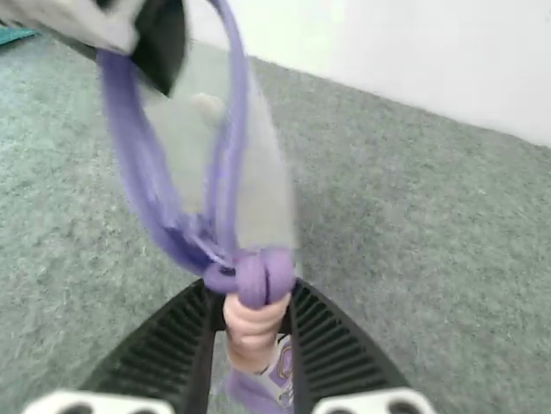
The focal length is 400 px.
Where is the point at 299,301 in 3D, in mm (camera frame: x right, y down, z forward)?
(7, 28, 118)

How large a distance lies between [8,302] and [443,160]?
39.3 cm

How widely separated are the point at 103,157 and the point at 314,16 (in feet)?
0.87

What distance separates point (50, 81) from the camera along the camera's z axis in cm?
44.9

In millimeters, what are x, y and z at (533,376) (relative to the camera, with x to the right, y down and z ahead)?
(176, 115, 276)

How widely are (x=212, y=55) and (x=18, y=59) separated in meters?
0.23

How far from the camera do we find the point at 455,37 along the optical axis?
393mm

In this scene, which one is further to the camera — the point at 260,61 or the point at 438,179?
the point at 260,61

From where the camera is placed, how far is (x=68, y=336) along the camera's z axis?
0.906ft

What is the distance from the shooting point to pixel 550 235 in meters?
0.35

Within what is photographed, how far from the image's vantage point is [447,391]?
26.7cm

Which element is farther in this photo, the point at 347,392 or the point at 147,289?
the point at 147,289

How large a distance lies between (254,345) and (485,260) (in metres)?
0.27

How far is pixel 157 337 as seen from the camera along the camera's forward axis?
9.5cm

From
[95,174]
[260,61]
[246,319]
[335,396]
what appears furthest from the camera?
[260,61]

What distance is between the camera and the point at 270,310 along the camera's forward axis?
11.5 centimetres

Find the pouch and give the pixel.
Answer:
[257, 189]

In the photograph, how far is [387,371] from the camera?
0.284 ft
